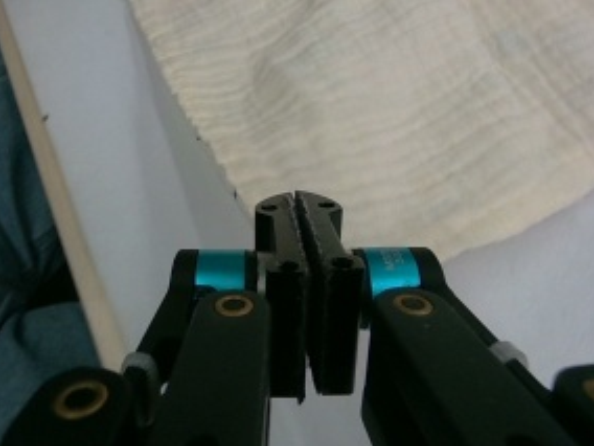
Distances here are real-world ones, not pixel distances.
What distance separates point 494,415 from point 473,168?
0.16m

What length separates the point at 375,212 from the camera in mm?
183

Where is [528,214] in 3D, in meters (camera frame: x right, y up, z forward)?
(0.088, 0.003, 0.186)

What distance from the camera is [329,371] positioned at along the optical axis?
0.08 metres

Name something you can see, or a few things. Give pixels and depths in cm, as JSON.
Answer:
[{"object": "cloth", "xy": [431, 99], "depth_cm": 21.3}]

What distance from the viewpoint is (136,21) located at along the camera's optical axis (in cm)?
23.3

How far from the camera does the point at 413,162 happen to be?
0.642 feet

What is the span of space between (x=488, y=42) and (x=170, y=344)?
0.742ft

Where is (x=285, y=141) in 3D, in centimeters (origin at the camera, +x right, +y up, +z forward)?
(-0.5, 3.5, 19.8)

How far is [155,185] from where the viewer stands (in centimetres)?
18.4

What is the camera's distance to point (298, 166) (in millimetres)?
192

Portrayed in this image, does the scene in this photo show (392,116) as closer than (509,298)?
No

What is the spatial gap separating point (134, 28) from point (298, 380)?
21.6cm

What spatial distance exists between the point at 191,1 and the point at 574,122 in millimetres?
197

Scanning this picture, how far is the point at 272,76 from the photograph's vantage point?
0.22m

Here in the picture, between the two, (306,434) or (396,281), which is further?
(306,434)

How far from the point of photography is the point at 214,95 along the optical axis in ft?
0.69

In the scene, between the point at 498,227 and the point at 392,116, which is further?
the point at 392,116
